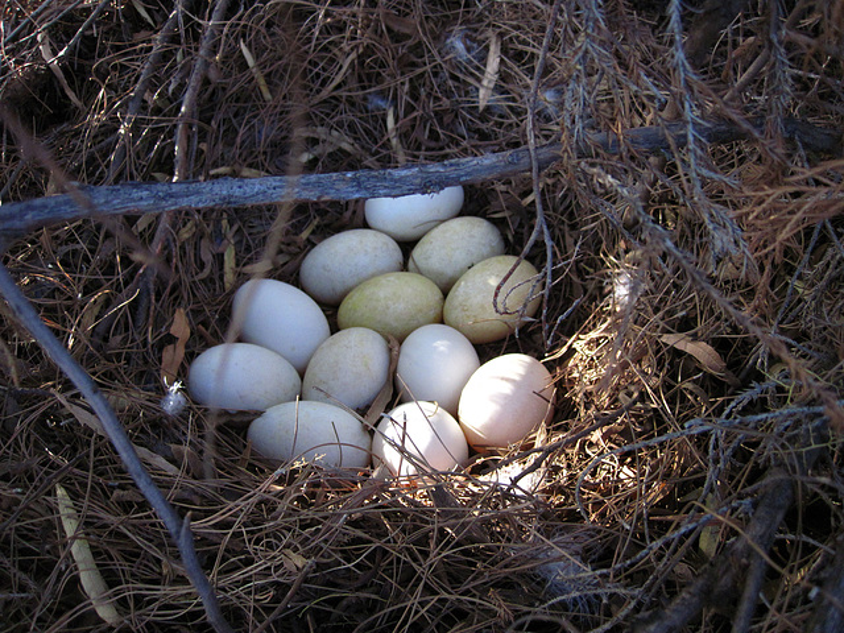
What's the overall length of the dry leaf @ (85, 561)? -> Around 6.4 centimeters long.
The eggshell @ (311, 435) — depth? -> Close to 47.8 centimeters.
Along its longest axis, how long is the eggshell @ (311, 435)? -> Probably 6.2 centimeters.
